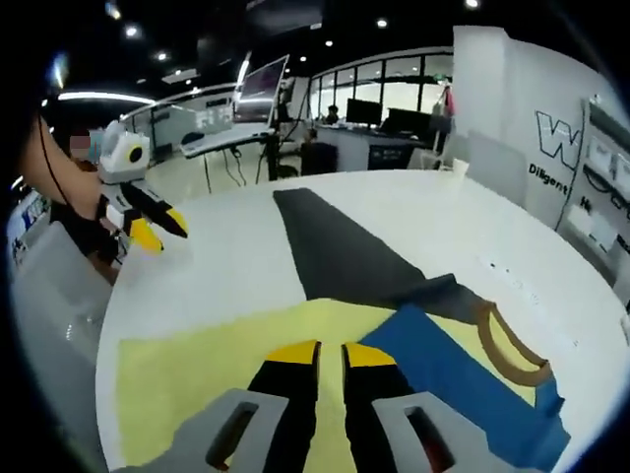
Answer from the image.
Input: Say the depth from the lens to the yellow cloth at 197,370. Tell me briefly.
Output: Roughly 5.3 inches.
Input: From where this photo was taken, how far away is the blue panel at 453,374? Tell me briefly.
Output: 5.3 inches from the camera.
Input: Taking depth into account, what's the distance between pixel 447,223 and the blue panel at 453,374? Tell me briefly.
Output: 12.5 inches
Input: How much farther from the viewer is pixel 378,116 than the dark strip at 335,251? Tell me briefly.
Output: 83.1 inches.
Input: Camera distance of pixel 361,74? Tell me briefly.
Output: Maybe 134.2 inches.
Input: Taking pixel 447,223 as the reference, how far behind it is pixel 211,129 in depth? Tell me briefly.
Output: Depth difference is 152.5 inches.
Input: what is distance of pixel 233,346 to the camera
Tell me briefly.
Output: Looks like 6.4 inches.
